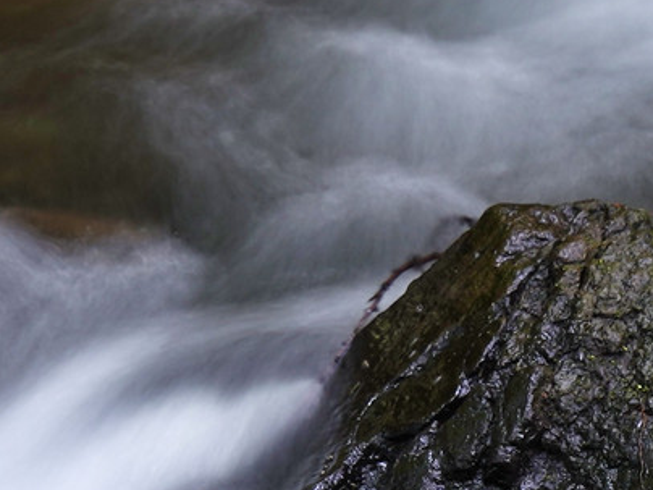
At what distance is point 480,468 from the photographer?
3.49 m

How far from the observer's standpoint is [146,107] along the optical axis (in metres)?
6.05

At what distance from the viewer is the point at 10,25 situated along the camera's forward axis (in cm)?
670

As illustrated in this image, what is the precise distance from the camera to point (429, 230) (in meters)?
5.39

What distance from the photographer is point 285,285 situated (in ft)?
17.2

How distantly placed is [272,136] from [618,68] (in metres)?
1.50

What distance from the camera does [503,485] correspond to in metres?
3.47

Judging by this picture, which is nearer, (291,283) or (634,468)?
(634,468)

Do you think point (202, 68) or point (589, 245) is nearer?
point (589, 245)

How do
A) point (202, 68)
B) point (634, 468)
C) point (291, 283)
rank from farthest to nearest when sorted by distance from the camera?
point (202, 68), point (291, 283), point (634, 468)

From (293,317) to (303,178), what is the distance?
3.01ft

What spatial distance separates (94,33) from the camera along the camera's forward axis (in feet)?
21.8

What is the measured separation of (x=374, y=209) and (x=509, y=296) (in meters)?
1.92

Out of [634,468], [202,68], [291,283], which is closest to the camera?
[634,468]

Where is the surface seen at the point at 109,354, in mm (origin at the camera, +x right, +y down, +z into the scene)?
(-687, 350, 4976)

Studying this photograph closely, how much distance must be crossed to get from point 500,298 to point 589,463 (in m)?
0.46

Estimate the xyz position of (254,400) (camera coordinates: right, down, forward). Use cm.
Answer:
(-20, 44, 439)

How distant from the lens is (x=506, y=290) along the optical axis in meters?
3.68

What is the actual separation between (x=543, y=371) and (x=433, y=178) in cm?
231

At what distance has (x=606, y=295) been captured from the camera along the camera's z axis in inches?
141

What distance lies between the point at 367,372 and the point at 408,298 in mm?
222

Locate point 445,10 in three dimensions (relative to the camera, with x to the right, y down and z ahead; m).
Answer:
(0.53, -1.05, 6.96)

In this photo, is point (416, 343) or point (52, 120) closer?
point (416, 343)
